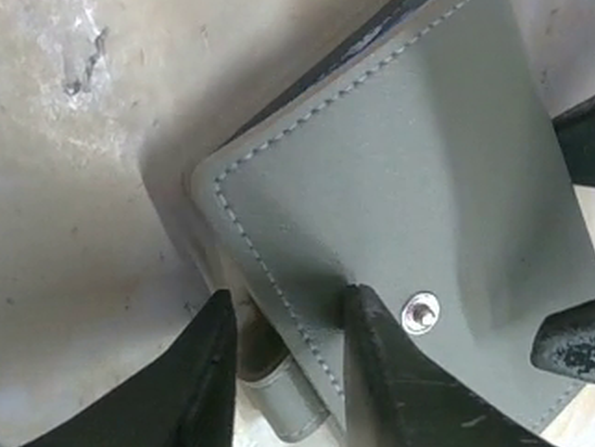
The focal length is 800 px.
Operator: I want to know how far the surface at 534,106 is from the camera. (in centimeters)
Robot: about 16.6 centimeters
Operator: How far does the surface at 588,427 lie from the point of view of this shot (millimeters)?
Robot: about 284 millimeters
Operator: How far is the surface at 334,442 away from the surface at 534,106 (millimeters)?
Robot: about 90 millimeters
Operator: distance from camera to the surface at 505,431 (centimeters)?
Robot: about 8.4 centimeters
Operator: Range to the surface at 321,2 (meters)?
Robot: about 0.147 meters
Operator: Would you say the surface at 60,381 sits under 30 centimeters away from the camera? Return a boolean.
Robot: true
